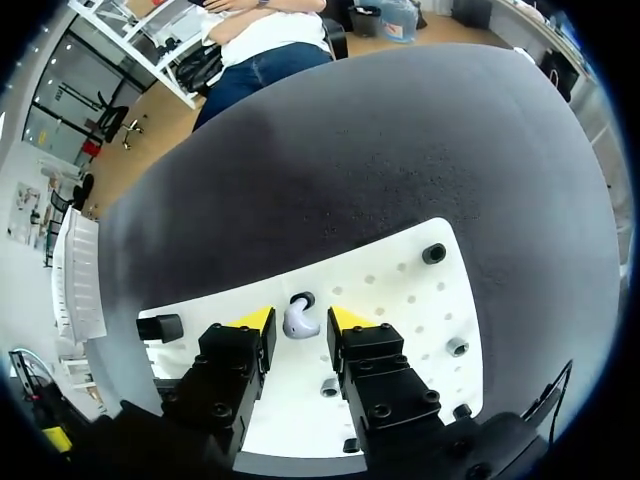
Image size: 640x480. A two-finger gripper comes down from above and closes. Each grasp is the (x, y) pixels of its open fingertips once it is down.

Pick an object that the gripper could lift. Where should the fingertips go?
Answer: [[174, 301], [186, 349]]

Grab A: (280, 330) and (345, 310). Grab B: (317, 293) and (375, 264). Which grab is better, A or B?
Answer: A

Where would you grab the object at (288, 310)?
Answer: [[280, 324], [333, 298]]

